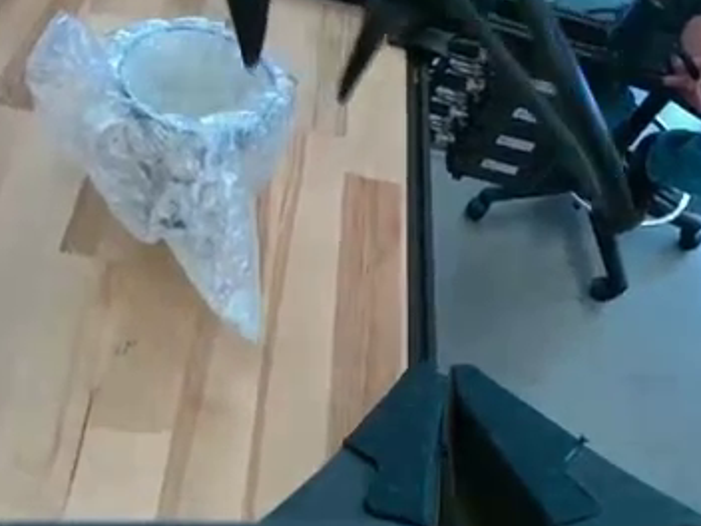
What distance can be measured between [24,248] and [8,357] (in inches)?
2.86

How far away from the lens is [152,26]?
37.0 cm

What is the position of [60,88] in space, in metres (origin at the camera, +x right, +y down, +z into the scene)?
(-0.158, -0.095, 0.366)

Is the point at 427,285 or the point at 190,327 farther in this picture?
the point at 427,285

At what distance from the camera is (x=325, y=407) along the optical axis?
0.398 m

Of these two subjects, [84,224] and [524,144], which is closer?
[84,224]

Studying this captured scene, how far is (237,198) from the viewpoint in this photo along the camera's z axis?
1.213 feet

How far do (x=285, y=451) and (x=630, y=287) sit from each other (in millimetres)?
1438

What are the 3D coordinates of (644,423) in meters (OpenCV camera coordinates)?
(0.655, 0.357, 1.382)

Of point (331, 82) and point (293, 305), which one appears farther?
point (331, 82)

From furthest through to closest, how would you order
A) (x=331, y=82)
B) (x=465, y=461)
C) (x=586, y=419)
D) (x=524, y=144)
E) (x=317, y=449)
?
1. (x=586, y=419)
2. (x=524, y=144)
3. (x=331, y=82)
4. (x=317, y=449)
5. (x=465, y=461)

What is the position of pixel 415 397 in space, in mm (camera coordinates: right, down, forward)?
(9, 19, 89)

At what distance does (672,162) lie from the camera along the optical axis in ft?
4.283

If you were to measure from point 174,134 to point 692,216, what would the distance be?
5.657 ft

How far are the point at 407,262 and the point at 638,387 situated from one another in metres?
1.176

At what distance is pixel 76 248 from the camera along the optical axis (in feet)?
1.356

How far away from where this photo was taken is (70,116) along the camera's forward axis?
366 mm

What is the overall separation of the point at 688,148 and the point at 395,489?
1398 millimetres

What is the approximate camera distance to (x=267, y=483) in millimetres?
364

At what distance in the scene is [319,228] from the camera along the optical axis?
1.548 feet

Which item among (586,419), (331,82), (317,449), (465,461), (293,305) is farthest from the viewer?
(586,419)

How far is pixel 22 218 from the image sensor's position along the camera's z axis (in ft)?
1.360

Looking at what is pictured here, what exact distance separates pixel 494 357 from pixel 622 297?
43.0 centimetres
